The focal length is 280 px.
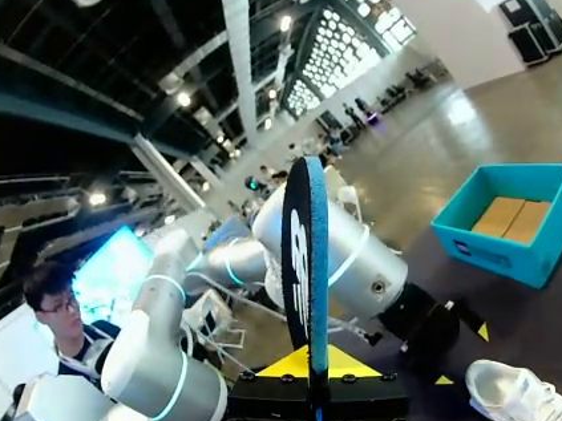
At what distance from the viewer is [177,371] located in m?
0.330

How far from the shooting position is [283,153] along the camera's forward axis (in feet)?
25.677

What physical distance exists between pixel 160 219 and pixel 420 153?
6.754 metres

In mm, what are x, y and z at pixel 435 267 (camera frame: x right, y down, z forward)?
(490, 175, 782)

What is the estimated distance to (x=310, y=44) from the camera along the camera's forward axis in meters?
7.266

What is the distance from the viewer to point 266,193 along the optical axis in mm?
3643

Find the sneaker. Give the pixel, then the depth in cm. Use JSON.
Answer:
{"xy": [530, 405], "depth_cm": 19.9}

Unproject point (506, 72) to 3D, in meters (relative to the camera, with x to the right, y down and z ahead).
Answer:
(4.253, -2.980, 3.691)

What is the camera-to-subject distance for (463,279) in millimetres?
644

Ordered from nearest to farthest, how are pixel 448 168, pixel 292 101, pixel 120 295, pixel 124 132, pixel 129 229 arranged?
pixel 120 295
pixel 129 229
pixel 448 168
pixel 124 132
pixel 292 101

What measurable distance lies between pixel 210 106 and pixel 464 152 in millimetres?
6660

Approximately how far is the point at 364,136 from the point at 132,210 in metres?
6.863

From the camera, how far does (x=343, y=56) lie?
7035 millimetres

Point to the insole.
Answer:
(310, 264)

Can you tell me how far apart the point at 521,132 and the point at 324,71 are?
6.406m

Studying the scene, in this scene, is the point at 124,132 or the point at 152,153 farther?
the point at 152,153

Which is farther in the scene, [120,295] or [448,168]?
[448,168]

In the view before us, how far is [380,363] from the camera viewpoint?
64.4 cm

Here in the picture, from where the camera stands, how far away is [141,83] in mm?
5098
